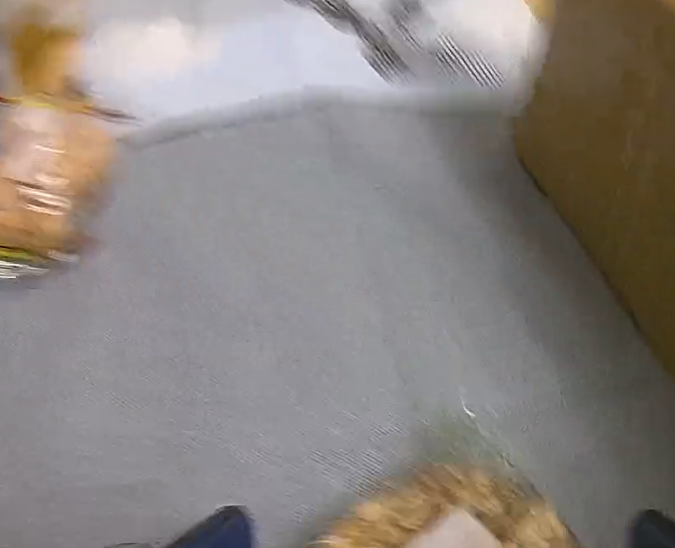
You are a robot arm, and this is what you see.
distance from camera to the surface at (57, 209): 26.5 cm
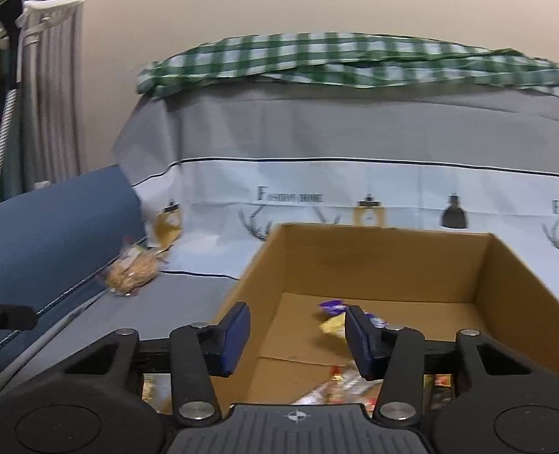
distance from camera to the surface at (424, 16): 65.6 cm
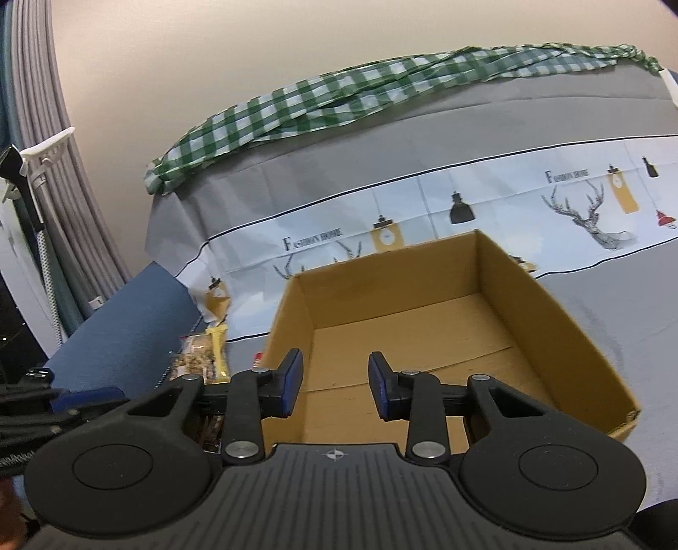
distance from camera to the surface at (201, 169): 63.9 cm
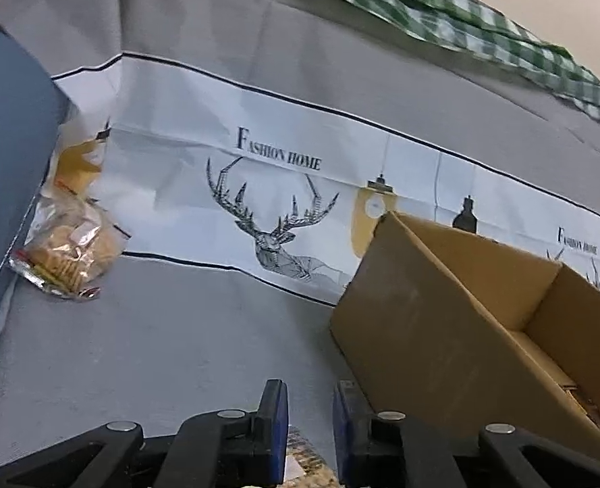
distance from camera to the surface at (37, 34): 44.8 cm
